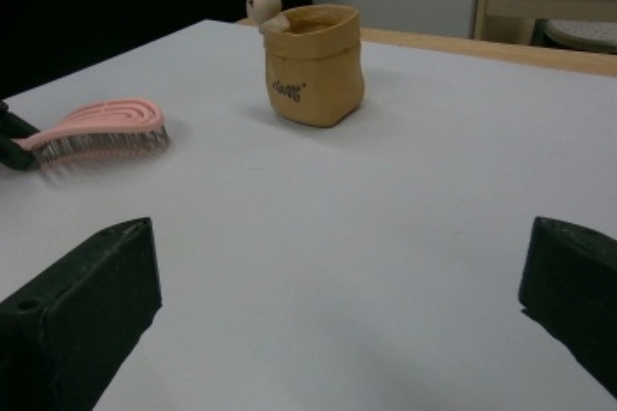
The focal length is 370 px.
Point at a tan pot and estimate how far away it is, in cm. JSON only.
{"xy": [316, 86], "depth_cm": 28.4}
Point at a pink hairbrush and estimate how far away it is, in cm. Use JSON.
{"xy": [113, 127], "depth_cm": 30.4}
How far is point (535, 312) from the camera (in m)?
0.09
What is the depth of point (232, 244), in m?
0.23
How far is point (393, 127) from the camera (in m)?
0.29
